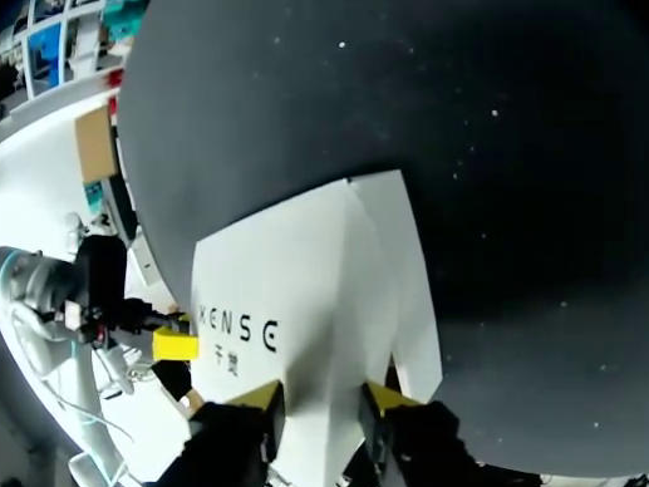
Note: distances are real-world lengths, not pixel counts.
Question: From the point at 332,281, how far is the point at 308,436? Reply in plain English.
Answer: The distance separating the point at 332,281 and the point at 308,436 is roughly 7.0 centimeters.

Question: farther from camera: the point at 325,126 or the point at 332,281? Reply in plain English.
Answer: Depth comparison of the point at 325,126 and the point at 332,281: the farther is the point at 325,126.

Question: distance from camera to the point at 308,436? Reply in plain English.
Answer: The photo places the point at 308,436 at a depth of 9.2 centimeters.

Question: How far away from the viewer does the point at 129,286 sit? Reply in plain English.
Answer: The point at 129,286 appears at a camera distance of 241.4 centimeters.

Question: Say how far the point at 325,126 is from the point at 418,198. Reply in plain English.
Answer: Straight-line distance, the point at 325,126 to the point at 418,198: 6.8 centimeters.

